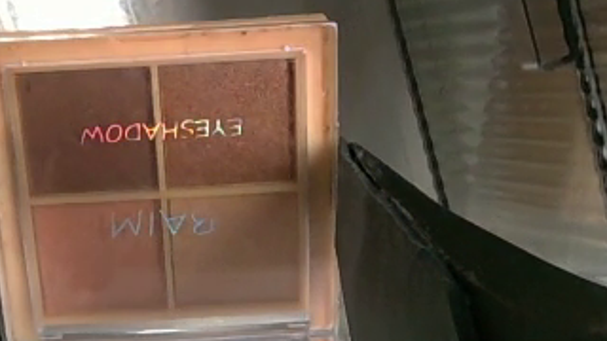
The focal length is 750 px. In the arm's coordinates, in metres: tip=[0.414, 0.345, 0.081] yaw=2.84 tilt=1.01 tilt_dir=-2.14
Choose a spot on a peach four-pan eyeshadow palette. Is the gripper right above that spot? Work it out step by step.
Peach four-pan eyeshadow palette: pixel (156, 190)
Where the gripper would land: (162, 160)
Offset right in the image ~ -0.003 m
Offset up in the image ~ -0.006 m
Image right, in the arm's axes = (cos(yaw), sin(yaw)) = (cos(2.84), sin(2.84)) = (-0.955, 0.297)
Image up, in the arm's axes = (-sin(yaw), cos(yaw)) = (-0.297, -0.955)
Move = offset right * image right + offset up * image up = -0.003 * (-0.955, 0.297) + (-0.006) * (-0.297, -0.955) = (0.005, 0.005) m
Goal = tip + move = (0.414, 0.345) + (0.005, 0.005) = (0.419, 0.350) m
Length of the move = sqrt(0.005**2 + 0.005**2) = 0.007 m
Lined up (within 0.02 m)? 0.007 < 0.02, so yes
